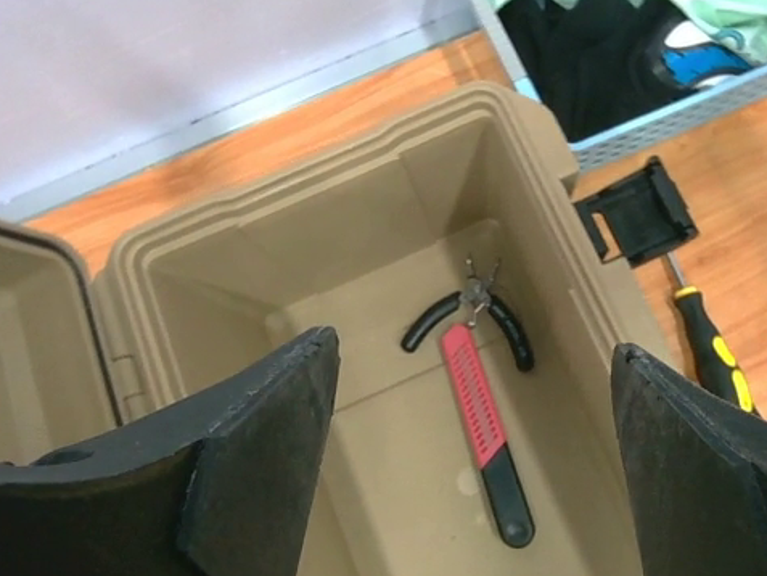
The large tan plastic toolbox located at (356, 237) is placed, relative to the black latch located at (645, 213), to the left in this shot.
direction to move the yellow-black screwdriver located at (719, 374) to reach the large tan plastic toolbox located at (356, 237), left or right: left
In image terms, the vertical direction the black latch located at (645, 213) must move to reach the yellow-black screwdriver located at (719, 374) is down.
